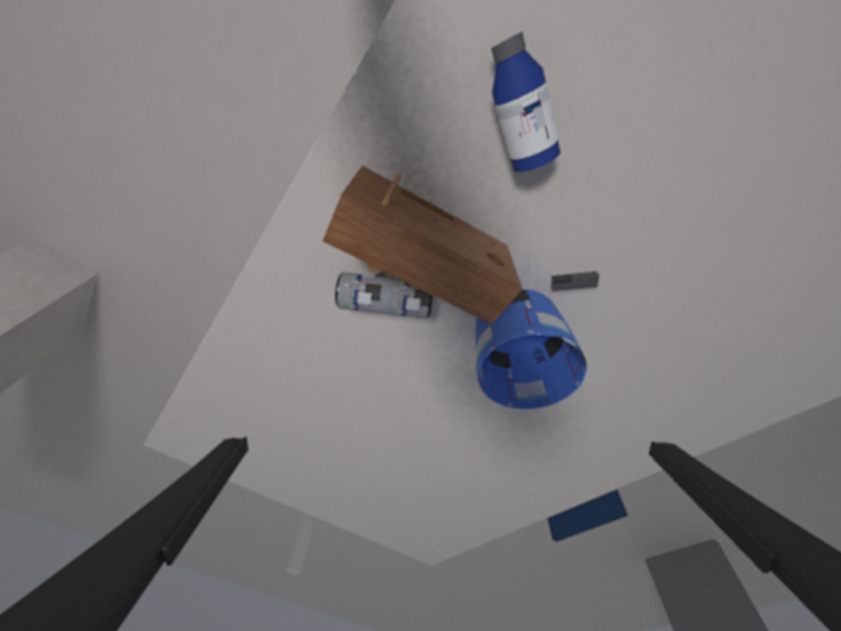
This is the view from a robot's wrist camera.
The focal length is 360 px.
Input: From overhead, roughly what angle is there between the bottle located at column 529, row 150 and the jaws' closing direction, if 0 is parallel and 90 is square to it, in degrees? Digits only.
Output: 65
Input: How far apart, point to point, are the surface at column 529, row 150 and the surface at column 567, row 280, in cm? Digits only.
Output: 19.6
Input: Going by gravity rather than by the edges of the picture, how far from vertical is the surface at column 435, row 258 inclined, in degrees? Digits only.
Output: 90
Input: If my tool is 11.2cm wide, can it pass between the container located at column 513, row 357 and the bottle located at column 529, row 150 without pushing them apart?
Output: yes
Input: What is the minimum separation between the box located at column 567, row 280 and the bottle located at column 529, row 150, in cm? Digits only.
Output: 16.5
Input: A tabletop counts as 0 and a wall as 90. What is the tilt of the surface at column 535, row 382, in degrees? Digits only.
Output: 87
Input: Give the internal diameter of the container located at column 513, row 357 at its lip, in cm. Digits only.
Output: 13.2
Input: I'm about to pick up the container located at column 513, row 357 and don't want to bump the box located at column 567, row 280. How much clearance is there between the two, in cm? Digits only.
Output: 1.3
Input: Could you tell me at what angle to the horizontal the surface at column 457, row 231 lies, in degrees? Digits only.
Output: 90
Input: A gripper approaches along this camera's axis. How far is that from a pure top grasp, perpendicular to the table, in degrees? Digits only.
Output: 36
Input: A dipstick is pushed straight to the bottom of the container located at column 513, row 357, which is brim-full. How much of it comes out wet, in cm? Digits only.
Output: 10.9
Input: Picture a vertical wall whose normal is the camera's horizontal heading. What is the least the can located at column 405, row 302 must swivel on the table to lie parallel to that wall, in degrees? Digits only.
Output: 6
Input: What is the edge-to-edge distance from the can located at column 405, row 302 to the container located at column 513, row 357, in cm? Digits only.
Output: 7.2
